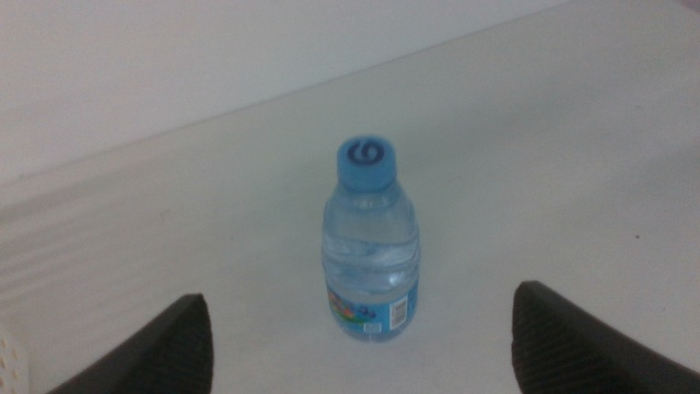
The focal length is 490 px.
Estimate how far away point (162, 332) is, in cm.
9.5
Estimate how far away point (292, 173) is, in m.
0.524
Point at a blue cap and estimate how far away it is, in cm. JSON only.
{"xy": [365, 152], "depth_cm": 28.2}
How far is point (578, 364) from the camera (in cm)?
9.0
